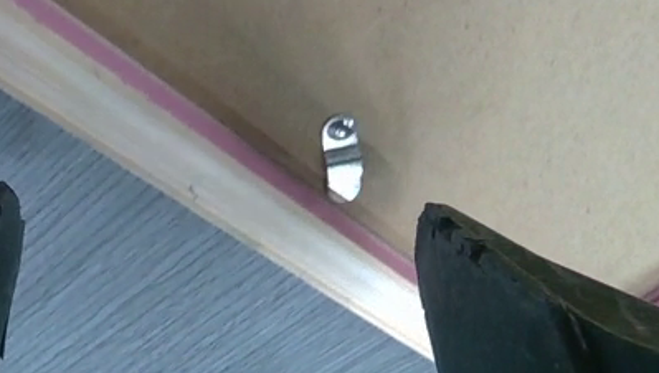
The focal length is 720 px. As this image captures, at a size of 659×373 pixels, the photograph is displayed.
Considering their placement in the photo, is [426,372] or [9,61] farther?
[426,372]

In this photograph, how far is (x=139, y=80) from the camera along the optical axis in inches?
5.15

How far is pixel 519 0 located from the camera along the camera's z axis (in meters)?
0.14

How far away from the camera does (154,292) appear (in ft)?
0.62

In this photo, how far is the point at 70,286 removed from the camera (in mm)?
181

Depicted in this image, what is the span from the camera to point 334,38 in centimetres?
14.2

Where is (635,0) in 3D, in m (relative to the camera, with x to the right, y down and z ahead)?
(0.061, -0.038, 0.150)

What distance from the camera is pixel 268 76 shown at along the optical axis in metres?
0.14

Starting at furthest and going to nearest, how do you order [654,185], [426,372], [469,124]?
[426,372], [654,185], [469,124]

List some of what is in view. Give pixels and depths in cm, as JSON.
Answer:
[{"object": "clips", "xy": [344, 155], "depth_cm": 15.9}]

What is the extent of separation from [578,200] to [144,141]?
108 millimetres

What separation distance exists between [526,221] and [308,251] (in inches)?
2.28

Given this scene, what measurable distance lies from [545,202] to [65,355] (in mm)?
136

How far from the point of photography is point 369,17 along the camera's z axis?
14.0cm

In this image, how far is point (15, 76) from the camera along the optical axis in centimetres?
12.0

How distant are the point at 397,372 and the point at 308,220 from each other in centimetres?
9.5

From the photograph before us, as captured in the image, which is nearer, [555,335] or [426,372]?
[555,335]

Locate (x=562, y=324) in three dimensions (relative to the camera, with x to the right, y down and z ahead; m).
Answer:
(0.027, 0.016, 0.089)
